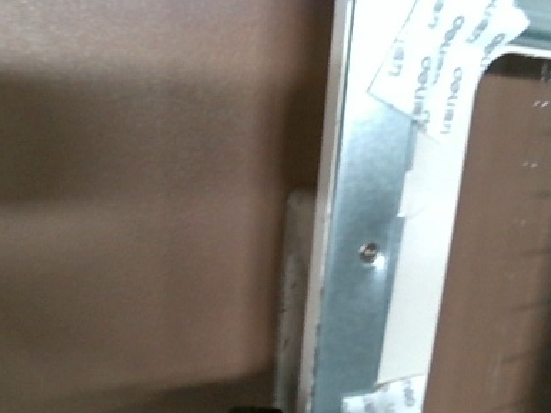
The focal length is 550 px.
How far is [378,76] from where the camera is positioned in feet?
0.407

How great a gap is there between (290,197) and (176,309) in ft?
0.150

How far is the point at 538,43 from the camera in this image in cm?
14.2

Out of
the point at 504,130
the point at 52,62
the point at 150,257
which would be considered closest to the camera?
the point at 52,62

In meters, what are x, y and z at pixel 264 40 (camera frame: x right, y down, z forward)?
(-0.003, -0.044, 0.149)

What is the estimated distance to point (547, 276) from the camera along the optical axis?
0.227 m

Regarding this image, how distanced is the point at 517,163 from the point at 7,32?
0.169m

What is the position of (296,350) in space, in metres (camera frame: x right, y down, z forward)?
(0.006, 0.043, 0.160)

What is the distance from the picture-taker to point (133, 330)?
0.495 feet

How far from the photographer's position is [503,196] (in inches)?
8.00

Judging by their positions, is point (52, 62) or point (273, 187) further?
point (273, 187)

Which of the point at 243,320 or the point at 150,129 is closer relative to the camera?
the point at 150,129

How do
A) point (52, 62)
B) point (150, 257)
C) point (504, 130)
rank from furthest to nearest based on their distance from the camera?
point (504, 130) > point (150, 257) > point (52, 62)

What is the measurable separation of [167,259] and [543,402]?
19.9cm

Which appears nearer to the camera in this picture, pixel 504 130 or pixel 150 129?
pixel 150 129

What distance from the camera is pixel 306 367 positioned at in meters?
0.138

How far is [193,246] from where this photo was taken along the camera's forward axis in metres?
0.153

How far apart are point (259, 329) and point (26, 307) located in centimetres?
6.6

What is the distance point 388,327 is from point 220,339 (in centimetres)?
5.1

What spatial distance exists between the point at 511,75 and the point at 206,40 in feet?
0.361

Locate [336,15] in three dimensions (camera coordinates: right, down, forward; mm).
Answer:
(13, -42, 124)

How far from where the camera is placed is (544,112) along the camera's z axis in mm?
202

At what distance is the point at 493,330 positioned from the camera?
0.719ft
